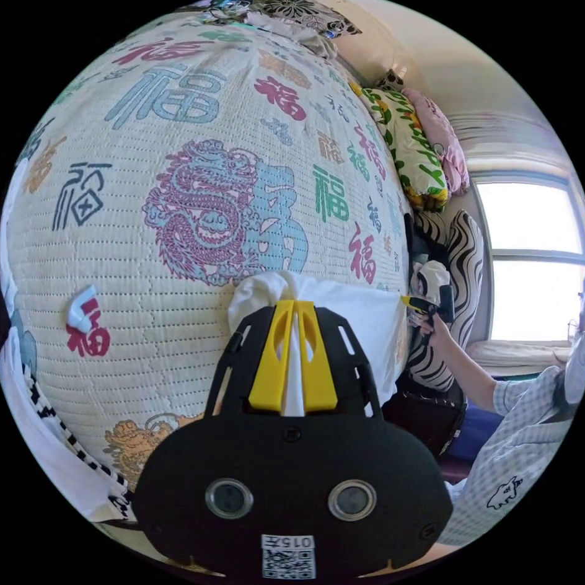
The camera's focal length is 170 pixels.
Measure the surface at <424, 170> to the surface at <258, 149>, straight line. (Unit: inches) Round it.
37
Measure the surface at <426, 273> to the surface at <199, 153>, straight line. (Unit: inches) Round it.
30
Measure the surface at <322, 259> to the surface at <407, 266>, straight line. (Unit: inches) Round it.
21
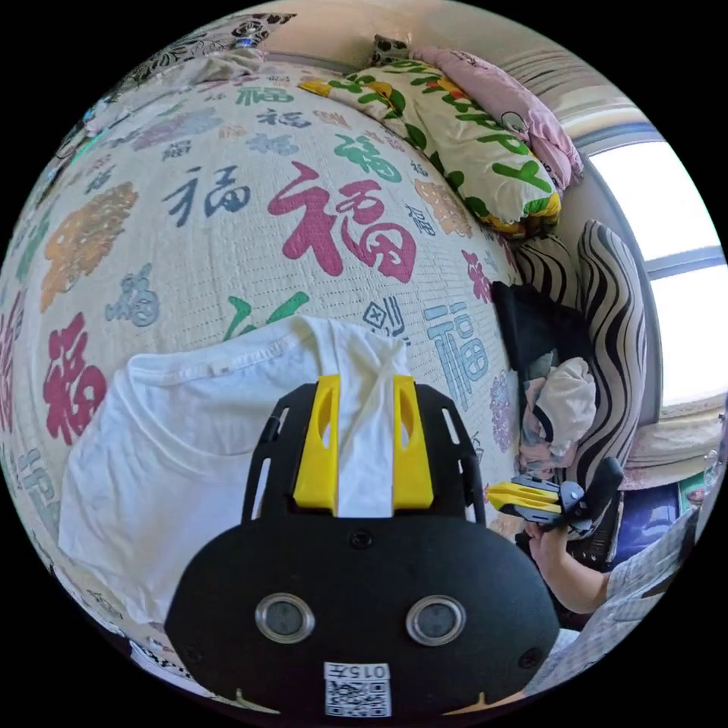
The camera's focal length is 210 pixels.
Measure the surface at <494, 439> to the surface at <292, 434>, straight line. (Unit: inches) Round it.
14
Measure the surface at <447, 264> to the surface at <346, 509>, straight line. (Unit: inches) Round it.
15
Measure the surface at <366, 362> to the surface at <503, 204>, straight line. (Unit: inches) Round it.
21
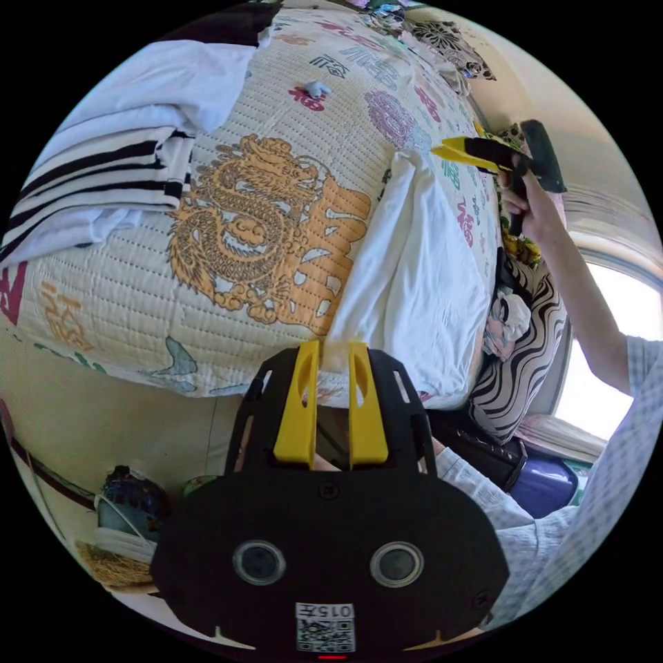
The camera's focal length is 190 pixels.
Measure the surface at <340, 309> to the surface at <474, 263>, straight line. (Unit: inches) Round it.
17
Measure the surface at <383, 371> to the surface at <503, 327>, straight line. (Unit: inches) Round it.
31
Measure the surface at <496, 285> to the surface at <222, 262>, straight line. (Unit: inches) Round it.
37
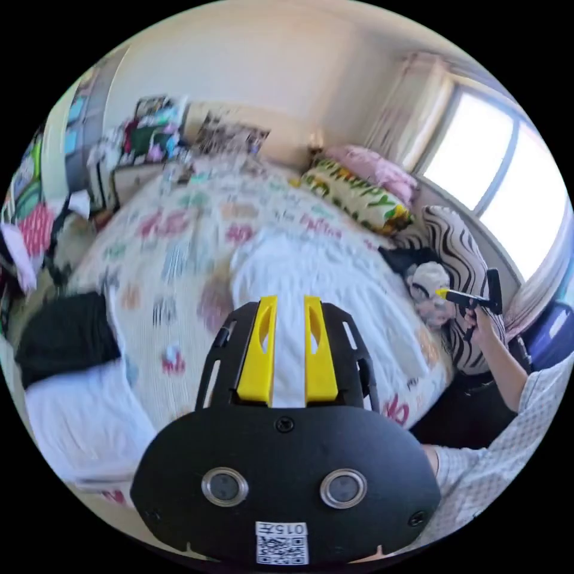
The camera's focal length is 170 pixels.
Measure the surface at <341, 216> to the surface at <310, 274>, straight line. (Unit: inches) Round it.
25
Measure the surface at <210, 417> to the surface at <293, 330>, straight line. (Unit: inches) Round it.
12
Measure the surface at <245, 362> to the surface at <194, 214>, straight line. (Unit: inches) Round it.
24
